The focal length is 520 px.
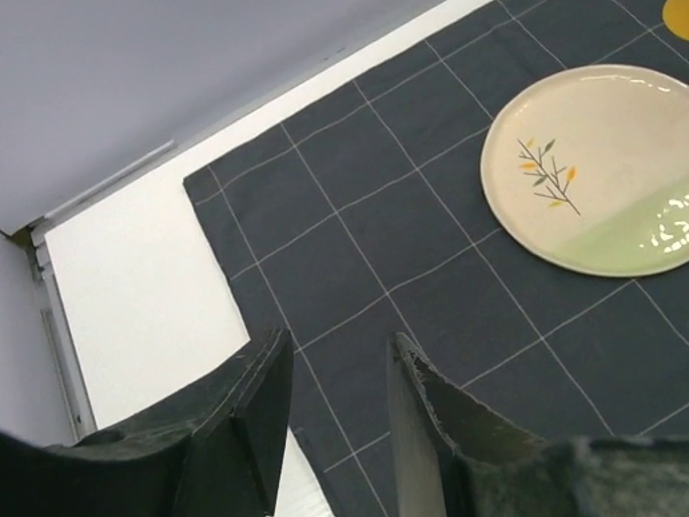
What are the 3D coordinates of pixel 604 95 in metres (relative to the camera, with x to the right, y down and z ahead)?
(0.237, -0.148, 0.476)

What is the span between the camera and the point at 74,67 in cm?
49.2

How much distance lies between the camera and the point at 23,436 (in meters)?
0.444

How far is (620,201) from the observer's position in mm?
432

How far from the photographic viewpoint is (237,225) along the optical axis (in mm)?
515

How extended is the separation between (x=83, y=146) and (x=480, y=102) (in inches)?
16.16

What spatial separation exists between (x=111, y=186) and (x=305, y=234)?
0.251m

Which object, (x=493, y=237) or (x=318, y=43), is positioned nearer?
(x=493, y=237)

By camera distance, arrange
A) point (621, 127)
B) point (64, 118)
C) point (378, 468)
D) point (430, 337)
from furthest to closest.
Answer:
point (64, 118) → point (621, 127) → point (430, 337) → point (378, 468)

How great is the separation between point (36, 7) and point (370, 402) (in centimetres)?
42.5

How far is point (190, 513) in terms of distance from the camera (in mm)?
60

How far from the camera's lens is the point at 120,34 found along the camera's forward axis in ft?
1.608

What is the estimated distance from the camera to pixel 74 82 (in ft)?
1.648

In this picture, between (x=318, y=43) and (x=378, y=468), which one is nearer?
(x=378, y=468)

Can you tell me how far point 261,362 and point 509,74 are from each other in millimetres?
489

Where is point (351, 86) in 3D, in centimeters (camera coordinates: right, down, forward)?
(0.8, -18.0, 55.4)

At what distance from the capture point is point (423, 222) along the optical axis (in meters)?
0.470

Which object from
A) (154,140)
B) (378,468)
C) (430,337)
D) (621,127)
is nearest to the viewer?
(378,468)

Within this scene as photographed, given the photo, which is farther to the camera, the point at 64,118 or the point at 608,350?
the point at 64,118

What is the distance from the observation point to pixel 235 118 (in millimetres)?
580

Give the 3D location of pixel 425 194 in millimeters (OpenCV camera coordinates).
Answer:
(74, -58, 482)

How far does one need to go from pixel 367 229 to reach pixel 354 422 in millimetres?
172

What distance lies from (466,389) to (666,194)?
232mm
